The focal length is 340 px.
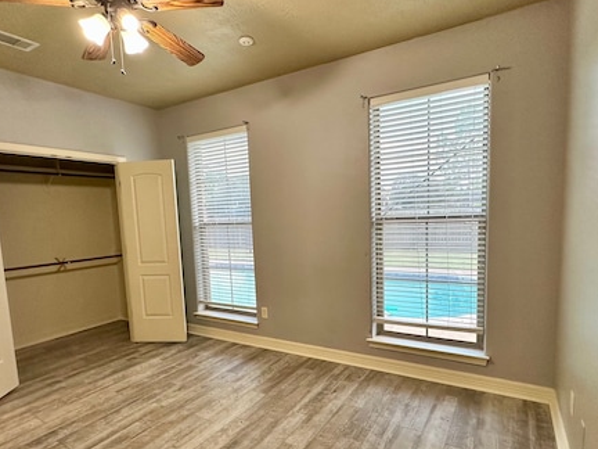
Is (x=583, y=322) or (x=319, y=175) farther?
(x=319, y=175)

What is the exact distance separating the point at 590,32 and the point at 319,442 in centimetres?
256

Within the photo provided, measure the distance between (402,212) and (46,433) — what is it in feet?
9.96

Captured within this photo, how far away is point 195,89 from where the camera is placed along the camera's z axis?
3698 mm

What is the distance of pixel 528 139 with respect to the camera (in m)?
2.42

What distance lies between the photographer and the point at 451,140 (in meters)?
2.66

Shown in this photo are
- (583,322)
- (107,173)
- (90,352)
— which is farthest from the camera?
(107,173)

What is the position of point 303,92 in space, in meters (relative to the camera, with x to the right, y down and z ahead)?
(0.05, -1.22, 3.32)

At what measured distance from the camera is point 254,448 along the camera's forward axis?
1953mm

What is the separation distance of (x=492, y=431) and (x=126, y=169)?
13.3 feet

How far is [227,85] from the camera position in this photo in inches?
143

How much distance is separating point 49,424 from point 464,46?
4.00m

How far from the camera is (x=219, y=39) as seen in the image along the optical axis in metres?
2.74

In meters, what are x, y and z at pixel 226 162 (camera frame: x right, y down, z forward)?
(-0.81, -0.66, 3.86)

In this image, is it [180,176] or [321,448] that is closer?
[321,448]

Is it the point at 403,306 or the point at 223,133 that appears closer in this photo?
the point at 403,306

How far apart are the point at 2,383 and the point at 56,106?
2552mm

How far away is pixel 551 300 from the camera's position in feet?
7.71

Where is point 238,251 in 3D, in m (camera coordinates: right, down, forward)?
(-0.68, 0.33, 3.85)

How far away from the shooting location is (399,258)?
2.90m

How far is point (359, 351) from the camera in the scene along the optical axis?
3.06 metres

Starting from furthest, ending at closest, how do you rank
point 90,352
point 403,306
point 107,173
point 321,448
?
point 107,173
point 90,352
point 403,306
point 321,448

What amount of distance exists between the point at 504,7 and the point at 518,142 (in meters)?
0.89
